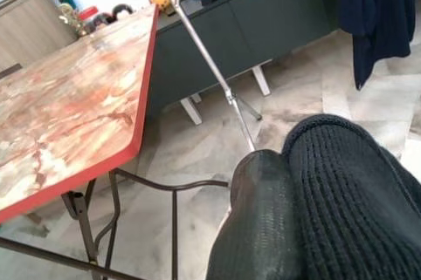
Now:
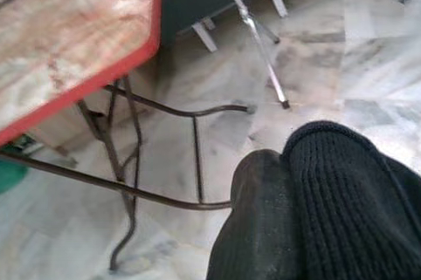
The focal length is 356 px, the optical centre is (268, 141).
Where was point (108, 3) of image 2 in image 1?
[98, 97]
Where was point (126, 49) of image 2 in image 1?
[109, 149]
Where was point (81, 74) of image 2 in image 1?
[63, 171]
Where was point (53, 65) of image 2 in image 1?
[37, 156]
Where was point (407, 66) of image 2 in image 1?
hidden
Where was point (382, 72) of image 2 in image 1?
hidden
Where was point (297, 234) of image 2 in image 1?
on the gripper
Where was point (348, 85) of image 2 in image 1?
hidden
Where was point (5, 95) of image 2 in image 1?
out of view
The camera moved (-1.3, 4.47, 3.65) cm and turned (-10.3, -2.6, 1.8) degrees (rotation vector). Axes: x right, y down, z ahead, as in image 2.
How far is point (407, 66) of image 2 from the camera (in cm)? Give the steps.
Same point in image 1: hidden, so can't triangulate
Depth by eye ≈ 116.5 cm
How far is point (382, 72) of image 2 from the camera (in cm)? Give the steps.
Same point in image 1: hidden, so can't triangulate
Depth by eye ≈ 119.8 cm
